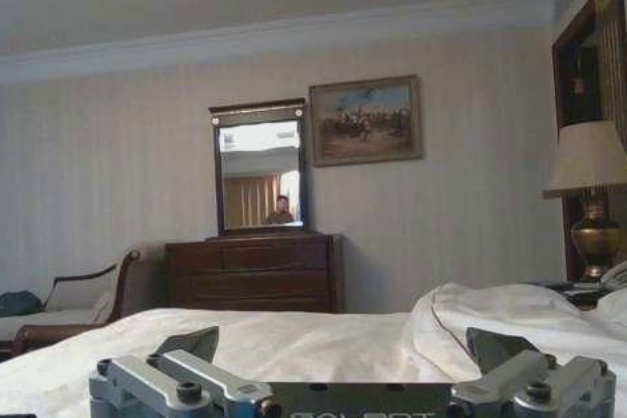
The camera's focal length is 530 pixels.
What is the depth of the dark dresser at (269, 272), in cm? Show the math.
Physical size ≈ 117.4 cm
Endpoints: (167, 272), (342, 272)
Size in pixels = 342 - 167 = 175 px
Depth = focal length · physical size / size in pixels = 530 · 117.4 / 175 = 355.6 cm
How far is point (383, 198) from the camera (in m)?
3.777
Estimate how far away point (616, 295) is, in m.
1.647
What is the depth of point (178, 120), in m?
4.051
